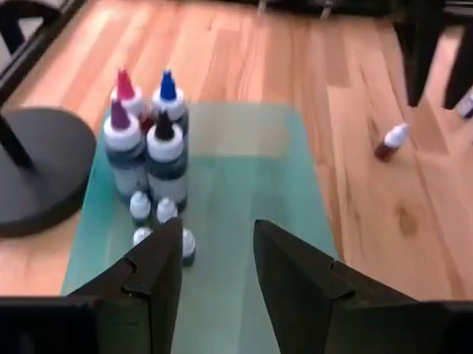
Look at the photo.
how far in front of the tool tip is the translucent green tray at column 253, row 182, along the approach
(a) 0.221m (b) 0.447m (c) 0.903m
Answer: a
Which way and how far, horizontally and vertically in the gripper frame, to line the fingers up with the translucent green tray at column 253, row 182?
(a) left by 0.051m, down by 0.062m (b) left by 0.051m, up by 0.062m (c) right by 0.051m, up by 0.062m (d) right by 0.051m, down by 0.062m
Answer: d
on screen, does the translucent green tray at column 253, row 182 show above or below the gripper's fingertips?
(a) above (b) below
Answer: a
